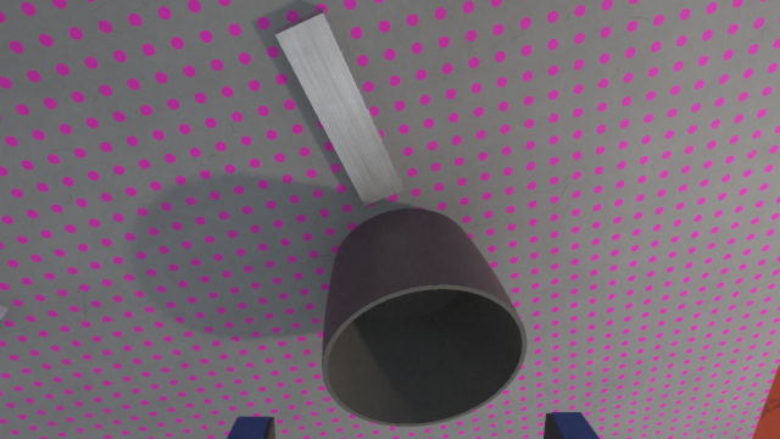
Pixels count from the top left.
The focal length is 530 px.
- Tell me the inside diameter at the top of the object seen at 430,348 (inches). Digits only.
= 3.6
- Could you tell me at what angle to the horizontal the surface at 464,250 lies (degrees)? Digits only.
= 83
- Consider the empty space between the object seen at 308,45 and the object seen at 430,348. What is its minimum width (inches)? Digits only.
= 0.5
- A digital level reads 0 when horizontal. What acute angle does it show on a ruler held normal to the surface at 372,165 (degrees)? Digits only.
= 90
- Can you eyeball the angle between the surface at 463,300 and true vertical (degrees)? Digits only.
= 10
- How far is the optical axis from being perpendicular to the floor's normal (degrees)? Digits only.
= 55
